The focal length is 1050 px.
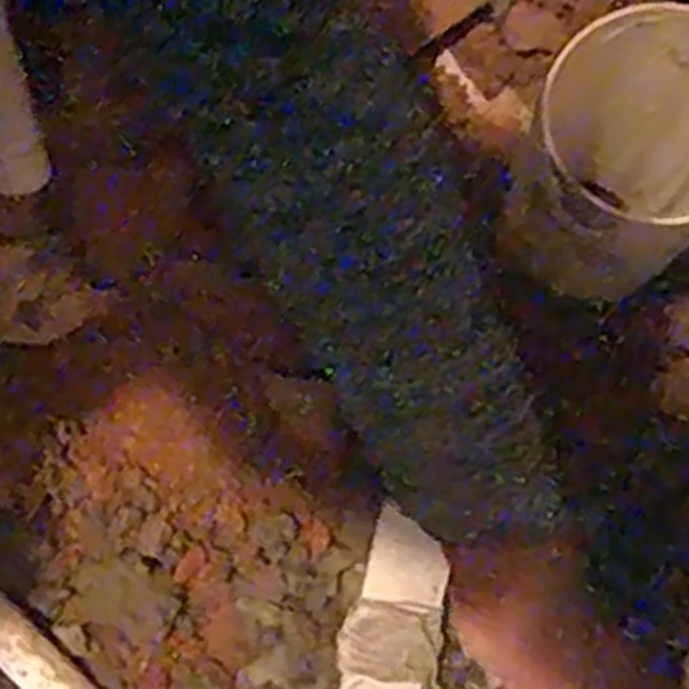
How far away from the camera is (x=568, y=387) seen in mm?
587

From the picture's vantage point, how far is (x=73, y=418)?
57.6 centimetres

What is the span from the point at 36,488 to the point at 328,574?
165 mm

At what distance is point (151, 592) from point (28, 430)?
110 millimetres

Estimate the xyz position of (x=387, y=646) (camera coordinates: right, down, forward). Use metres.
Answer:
(0.021, 0.157, 0.565)

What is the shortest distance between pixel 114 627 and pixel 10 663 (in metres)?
0.06

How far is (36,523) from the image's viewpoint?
565mm

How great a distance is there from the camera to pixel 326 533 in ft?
1.88

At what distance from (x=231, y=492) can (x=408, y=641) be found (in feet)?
0.40

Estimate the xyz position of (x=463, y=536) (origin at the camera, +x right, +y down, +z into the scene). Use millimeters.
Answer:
(63, 102, 581)

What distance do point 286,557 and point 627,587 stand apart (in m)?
0.18

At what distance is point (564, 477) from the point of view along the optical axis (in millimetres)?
586

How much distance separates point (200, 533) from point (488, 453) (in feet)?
0.53

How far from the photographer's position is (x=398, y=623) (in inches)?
22.17

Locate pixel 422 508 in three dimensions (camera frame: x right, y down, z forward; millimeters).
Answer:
(41, 88, 584)

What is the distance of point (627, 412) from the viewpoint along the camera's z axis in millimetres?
582

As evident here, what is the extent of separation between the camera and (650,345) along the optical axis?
1.919 feet

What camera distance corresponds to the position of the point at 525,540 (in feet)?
1.91
